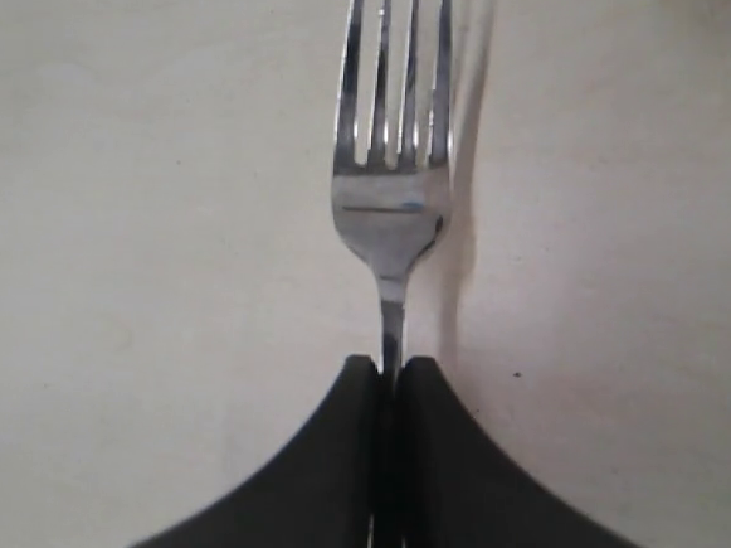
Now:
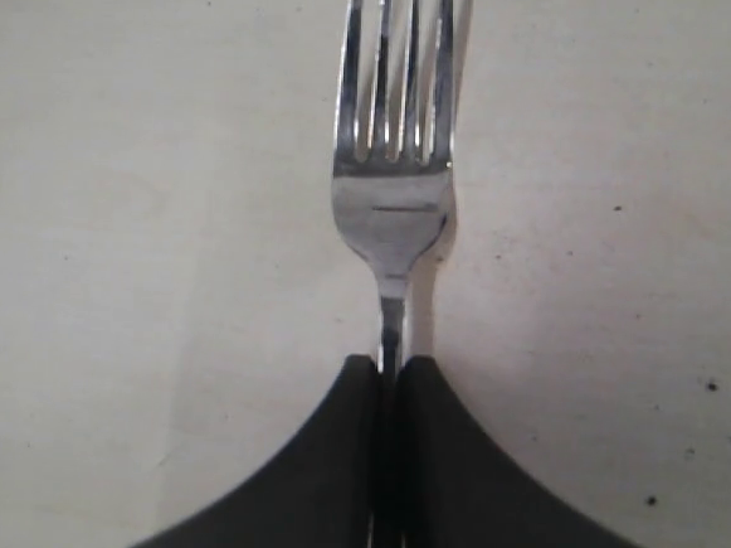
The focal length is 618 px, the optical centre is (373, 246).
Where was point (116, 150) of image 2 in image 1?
[95, 307]
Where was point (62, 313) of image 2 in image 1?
[45, 454]
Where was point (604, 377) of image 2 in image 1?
hidden
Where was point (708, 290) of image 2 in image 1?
[589, 472]
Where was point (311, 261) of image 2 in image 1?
[260, 421]
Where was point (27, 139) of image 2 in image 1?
[17, 290]
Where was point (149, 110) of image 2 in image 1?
[124, 272]
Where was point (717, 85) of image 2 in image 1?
[598, 290]
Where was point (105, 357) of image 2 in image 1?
[81, 497]
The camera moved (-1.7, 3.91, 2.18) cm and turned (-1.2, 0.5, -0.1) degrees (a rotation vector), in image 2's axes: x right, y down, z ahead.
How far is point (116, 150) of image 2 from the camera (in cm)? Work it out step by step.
Match in image 1: (95, 307)
Lens distortion: small
With the camera's turn undone = (95, 307) rotated by (1.2, -0.5, 0.1) degrees = (89, 294)
Shift in y = 294 - 150 = 144 px
Pixels from centre = 294 - 246 = 48 px
Depth = (focal length × move down - pixels from centre × move ahead) / shift = (618 × 3.91 - 48 × 2.18) / 144 = (2416.38 - 104.64) / 144 = 2311.74 / 144 = 16.1 cm
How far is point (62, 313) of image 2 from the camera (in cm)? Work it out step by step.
Match in image 1: (45, 454)
Lens distortion: small
With the camera's turn undone = (45, 454) rotated by (1.2, -0.5, 0.1) degrees = (40, 440)
Shift in y = 440 - 313 = 127 px
Pixels from centre = 440 - 246 = 194 px
Depth = (focal length × move down - pixels from centre × move ahead) / shift = (618 × 3.91 - 194 × 2.18) / 127 = (2416.38 - 422.92) / 127 = 1993.46 / 127 = 15.7 cm
